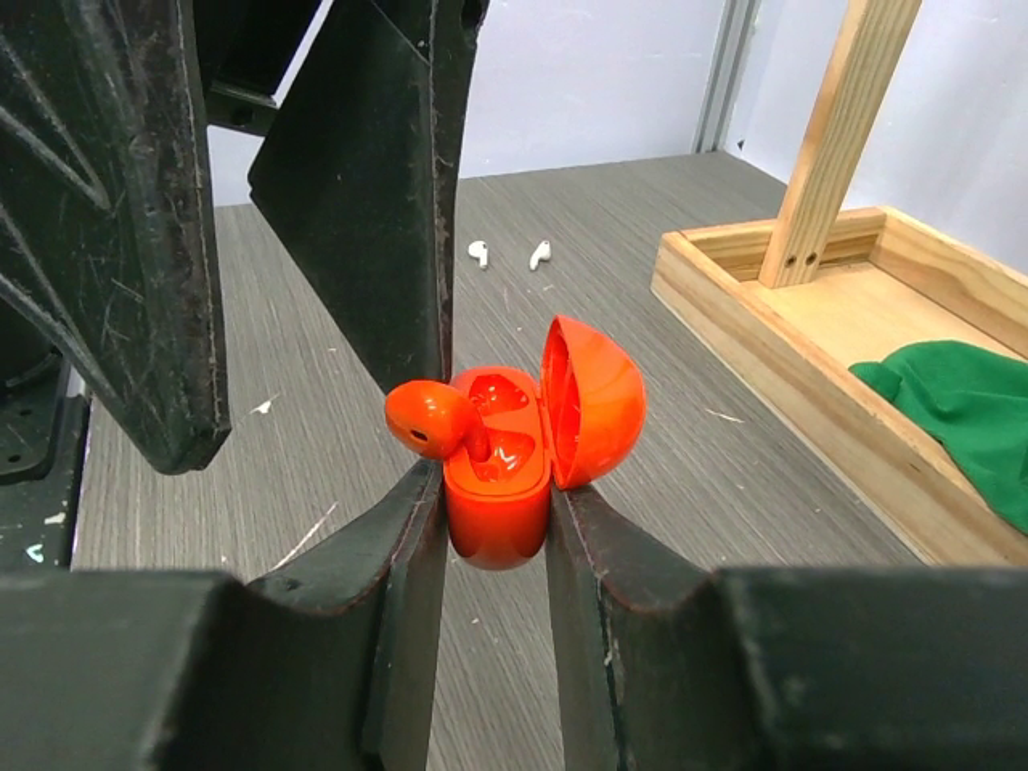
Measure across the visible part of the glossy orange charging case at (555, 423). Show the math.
Physical span ≈ 4.1 cm
Edge pixels: (445, 483), (640, 377)
Span in the image = √((640 - 445)² + (483 - 377)²) = 222 px
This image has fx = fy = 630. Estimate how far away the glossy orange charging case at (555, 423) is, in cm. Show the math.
Distance = focal length · physical span / span in the image = 630 · 4.1 / 222 = 11.6 cm
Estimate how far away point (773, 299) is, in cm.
51.0
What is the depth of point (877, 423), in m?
0.333
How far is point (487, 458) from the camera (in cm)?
12.1
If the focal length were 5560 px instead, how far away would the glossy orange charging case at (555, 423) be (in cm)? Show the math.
Distance = focal length · physical span / span in the image = 5560 · 4.1 / 222 = 102.7 cm
